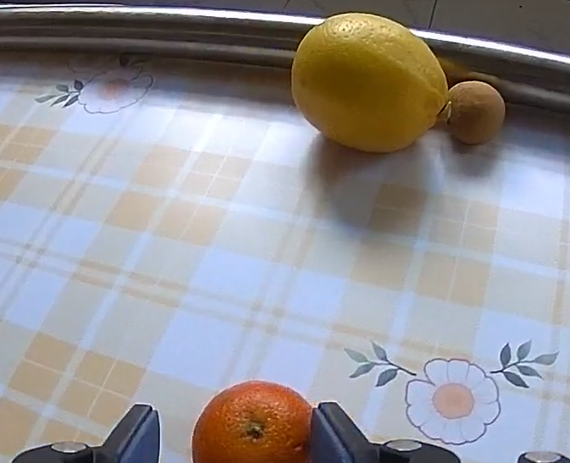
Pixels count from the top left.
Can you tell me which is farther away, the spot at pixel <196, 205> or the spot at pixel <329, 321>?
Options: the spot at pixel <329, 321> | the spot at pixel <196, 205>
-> the spot at pixel <196, 205>
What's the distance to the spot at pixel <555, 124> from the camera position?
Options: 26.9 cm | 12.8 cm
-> 26.9 cm
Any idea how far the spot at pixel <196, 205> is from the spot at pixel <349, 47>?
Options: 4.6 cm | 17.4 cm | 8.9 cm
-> 8.9 cm
